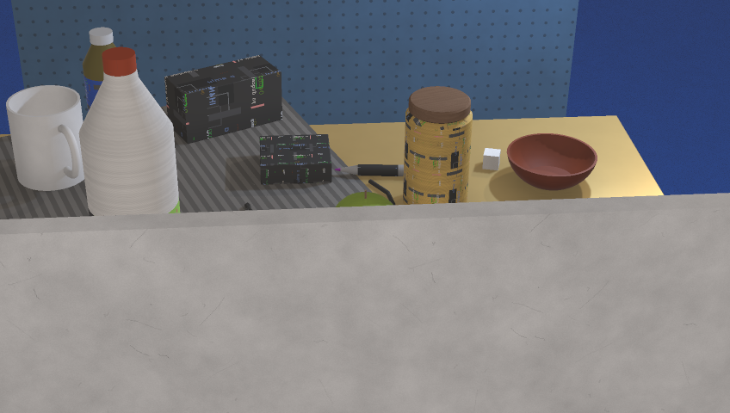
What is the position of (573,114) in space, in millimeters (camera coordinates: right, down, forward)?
(623, -274, 3561)

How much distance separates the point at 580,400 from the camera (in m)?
0.96

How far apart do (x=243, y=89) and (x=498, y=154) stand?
1.160 ft

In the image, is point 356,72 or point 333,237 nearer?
point 333,237

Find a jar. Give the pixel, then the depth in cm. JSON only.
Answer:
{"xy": [437, 146], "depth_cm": 138.5}

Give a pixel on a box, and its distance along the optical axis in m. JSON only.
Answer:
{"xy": [224, 98], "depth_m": 1.593}

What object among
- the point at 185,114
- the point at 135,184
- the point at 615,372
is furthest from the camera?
the point at 185,114

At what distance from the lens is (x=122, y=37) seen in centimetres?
186.5

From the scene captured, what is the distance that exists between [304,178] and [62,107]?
32.2cm

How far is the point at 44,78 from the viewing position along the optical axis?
1.89 meters

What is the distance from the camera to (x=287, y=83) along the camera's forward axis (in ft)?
6.33

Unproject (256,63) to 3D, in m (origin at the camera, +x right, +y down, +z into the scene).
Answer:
(-0.150, -0.197, 1.644)

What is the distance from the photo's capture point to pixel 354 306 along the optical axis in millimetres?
888

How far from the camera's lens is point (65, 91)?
4.937 feet

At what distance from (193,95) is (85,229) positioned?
748 millimetres

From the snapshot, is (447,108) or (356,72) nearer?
(447,108)

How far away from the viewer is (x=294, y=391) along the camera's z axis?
925 millimetres

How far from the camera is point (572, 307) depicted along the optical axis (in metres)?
0.91

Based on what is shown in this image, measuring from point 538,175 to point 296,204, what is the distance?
0.30 m
